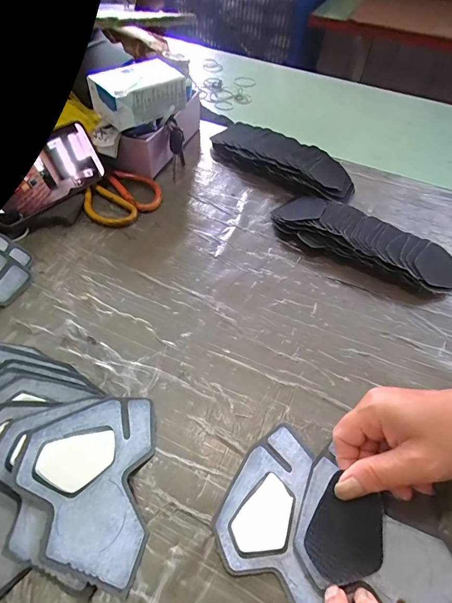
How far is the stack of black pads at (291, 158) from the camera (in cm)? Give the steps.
Endpoints: (211, 136), (354, 190)
Physical size ≈ 23.0 cm
Size in the image = √((354 - 211)² + (190 - 136)²) = 153 px
Focal length ≈ 350 px
Depth = focal length · physical size / size in the image = 350 · 23.0 / 153 = 52.6 cm
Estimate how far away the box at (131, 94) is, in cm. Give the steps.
Endpoints: (92, 105), (187, 80)
Physical size ≈ 12.6 cm
Size in the image = √((187 - 92)² + (105 - 80)²) = 98 px
Depth = focal length · physical size / size in the image = 350 · 12.6 / 98 = 45.0 cm
